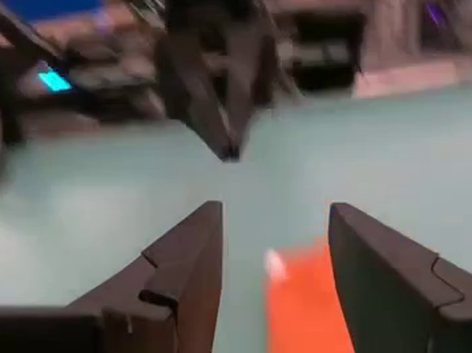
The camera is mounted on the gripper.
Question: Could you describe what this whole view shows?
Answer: A blurry close-up looks past dark gripper fingers toward a pale, greenish-grey surface. A bright orange item with a whitish patch at its corner lies on the surface, partly hidden by a finger. The background is dark and cluttered, with another dark pointed shape hanging down at the top and a small glowing cyan spot at the left.

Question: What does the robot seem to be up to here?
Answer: The gripper is open over the surface near an item, perhaps about to pick it up, but the exact task isn't clear.

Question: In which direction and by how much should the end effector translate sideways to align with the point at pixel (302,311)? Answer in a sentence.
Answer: It's 40 mm right.

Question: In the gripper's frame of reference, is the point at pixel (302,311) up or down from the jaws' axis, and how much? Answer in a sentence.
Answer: Move 166 mm down.

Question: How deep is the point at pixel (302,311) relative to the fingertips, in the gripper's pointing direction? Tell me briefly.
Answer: Around 156 mm forward.

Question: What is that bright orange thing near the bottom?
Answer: It's a flat-looking orange item with a whitish patch at one corner, but it's too blurry to tell exactly what it is.

